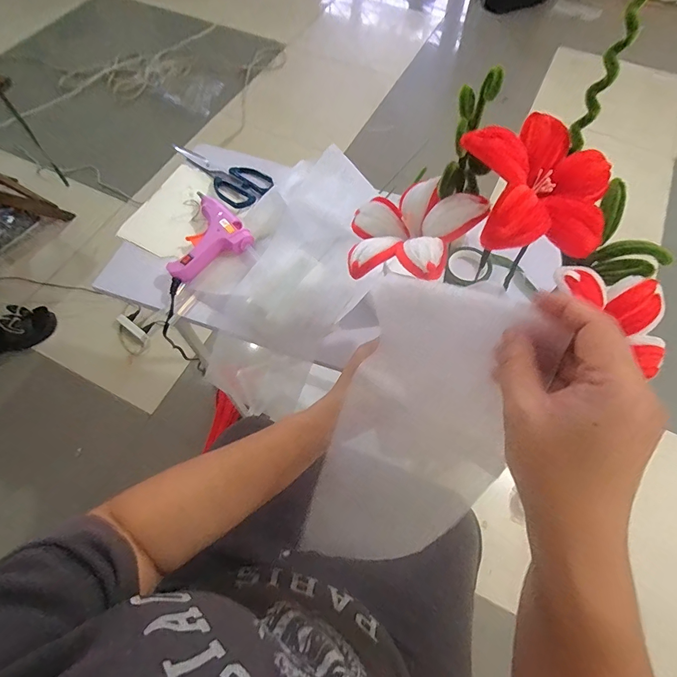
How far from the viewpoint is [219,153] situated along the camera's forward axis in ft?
1.90

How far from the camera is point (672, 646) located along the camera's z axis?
0.95 m

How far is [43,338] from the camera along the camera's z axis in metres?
1.17

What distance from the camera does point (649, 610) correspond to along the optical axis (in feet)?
3.22

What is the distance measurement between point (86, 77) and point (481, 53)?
6.302 feet

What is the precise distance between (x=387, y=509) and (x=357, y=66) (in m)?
2.12

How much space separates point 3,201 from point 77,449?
853 mm

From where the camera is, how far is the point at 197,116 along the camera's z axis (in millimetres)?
1651

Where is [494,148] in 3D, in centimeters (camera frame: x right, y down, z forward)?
(10.1, -12.3, 25.4)

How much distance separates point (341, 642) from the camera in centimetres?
30.3

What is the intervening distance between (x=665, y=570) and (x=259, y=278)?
4.107 feet

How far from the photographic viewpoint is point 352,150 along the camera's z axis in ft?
5.24

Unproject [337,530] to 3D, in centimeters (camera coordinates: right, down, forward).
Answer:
(-0.1, 18.4, 37.6)

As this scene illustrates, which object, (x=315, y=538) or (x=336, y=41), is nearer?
(x=315, y=538)

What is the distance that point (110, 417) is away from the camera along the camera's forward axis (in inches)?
42.36

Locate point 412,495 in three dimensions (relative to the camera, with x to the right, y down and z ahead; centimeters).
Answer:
(6.3, 13.2, 33.3)

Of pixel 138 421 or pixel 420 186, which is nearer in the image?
pixel 420 186

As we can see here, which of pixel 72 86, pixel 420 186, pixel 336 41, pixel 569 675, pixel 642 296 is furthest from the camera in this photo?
pixel 336 41

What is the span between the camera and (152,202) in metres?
0.55

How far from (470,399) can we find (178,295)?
35.2cm

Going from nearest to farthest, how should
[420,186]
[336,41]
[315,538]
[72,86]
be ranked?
[420,186] < [315,538] < [72,86] < [336,41]

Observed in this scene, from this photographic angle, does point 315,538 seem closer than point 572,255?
No

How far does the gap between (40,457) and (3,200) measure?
2.749 ft
